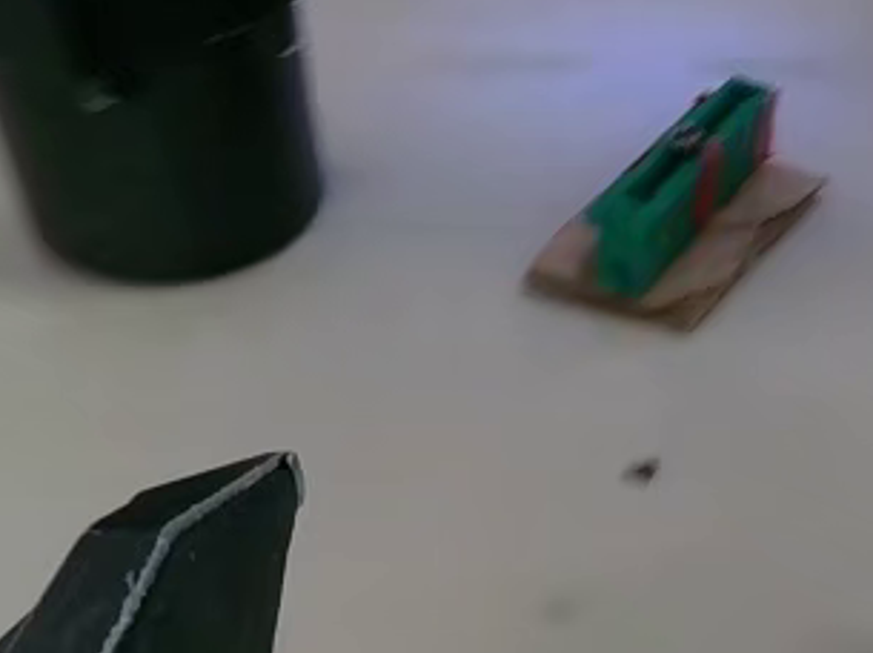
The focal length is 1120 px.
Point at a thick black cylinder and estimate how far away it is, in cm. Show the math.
Location: (181, 179)
Edge pixels: (20, 180), (309, 137)
Span in the image = √((309 - 20)² + (180 - 137)²) = 292 px
Real span ≈ 4.4 cm
Distance from the camera = focal length × real span / span in the image = 1120 × 4.4 / 292 = 16.9 cm
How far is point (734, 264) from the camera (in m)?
0.18
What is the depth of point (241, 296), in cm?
16.7
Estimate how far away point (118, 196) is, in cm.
16.8
